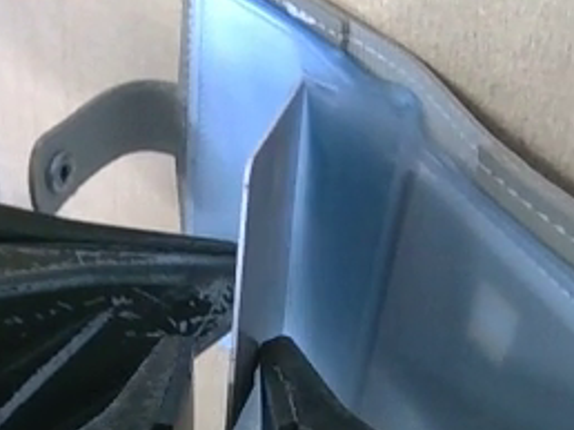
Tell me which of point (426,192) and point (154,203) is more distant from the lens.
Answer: point (154,203)
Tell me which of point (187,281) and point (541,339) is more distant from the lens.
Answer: point (187,281)
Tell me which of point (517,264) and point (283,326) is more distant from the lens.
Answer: point (283,326)
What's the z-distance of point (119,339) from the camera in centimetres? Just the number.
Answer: 17.9
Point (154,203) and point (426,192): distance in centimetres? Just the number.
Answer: 14.2
